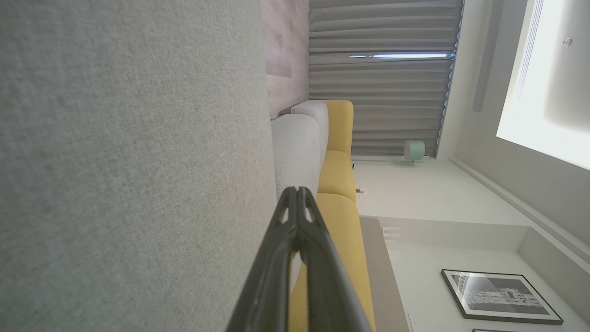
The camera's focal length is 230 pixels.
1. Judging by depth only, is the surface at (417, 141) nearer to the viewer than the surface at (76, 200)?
No.
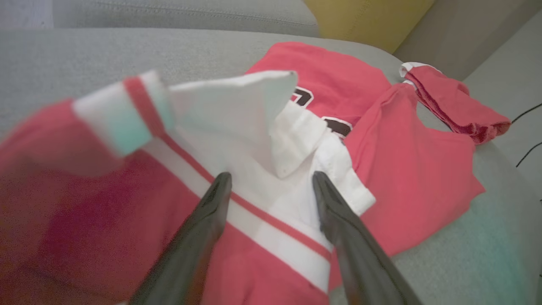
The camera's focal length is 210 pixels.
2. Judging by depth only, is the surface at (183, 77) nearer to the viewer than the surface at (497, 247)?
Yes.
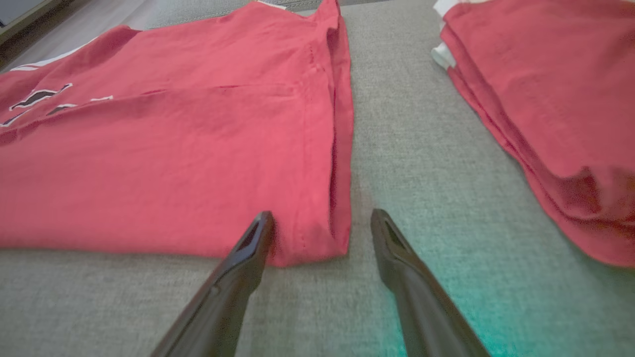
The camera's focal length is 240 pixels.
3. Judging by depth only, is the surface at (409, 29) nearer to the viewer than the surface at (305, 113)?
No.
